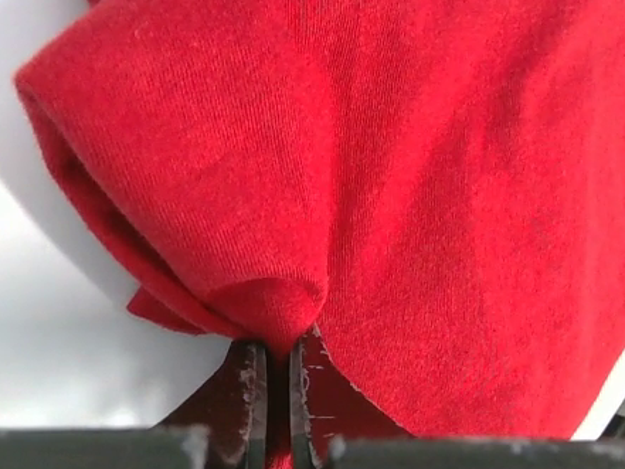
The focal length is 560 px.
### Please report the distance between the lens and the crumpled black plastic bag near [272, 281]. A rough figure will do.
I can't tell, because I don't see any crumpled black plastic bag.

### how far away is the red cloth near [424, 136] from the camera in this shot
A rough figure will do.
around 17 cm

